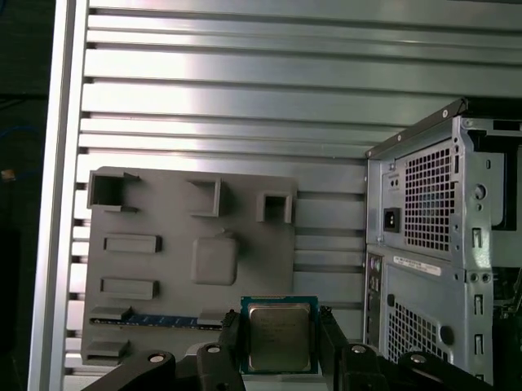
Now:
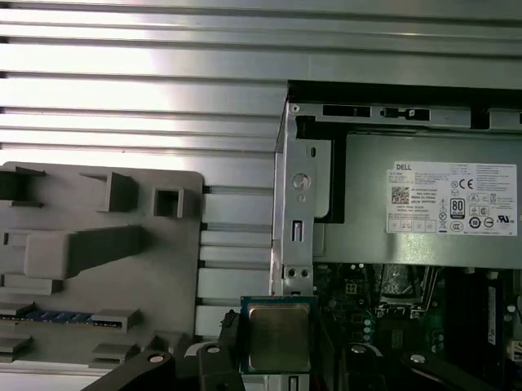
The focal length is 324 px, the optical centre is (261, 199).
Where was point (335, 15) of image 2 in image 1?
[418, 26]
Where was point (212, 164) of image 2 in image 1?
[302, 170]
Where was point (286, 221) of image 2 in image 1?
[466, 229]
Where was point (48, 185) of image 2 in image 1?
[142, 190]
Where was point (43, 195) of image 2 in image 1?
[137, 200]
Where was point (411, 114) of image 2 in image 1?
out of view
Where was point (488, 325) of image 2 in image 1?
out of view
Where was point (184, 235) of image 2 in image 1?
[279, 240]
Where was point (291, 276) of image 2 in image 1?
[473, 280]
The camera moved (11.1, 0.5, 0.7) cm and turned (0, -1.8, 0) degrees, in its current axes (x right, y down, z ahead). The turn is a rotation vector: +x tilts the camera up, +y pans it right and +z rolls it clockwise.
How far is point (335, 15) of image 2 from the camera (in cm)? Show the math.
In image 1: (418, 26)
Lens distortion: small
With the camera's turn undone = (418, 26) rotated by (0, 1.8, 0) degrees = (431, 23)
Parallax in x = 431 - 335 = 96 px
Pixels from centre = 431 - 261 = 170 px
Depth = (focal length * move right - pixels from centre * move ahead) / parallax = (324 * 11.1 - 170 * 0.7) / 96 = (3596.4 - 119) / 96 = 3477.4 / 96 = 36.2 cm
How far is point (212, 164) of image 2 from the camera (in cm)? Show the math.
In image 1: (302, 170)
Lens distortion: small
With the camera's turn undone = (302, 170) rotated by (0, 1.8, 0) degrees = (312, 170)
Parallax in x = 312 - 212 = 100 px
Pixels from centre = 312 - 261 = 51 px
Depth = (focal length * move right - pixels from centre * move ahead) / parallax = (324 * 11.1 - 51 * 0.7) / 100 = (3596.4 - 35.7) / 100 = 3560.7 / 100 = 35.6 cm
